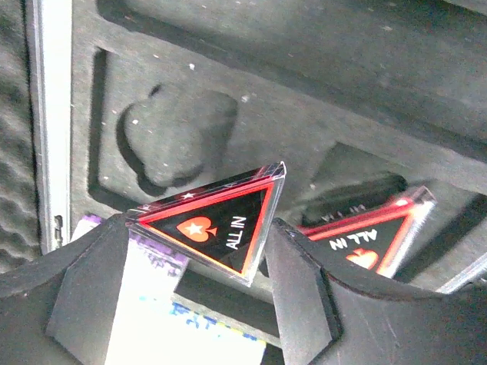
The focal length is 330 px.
**Question:** the empty round foam pocket how wide
Report lengths in cm. A rough figure will do.
**Answer:** 5 centimetres

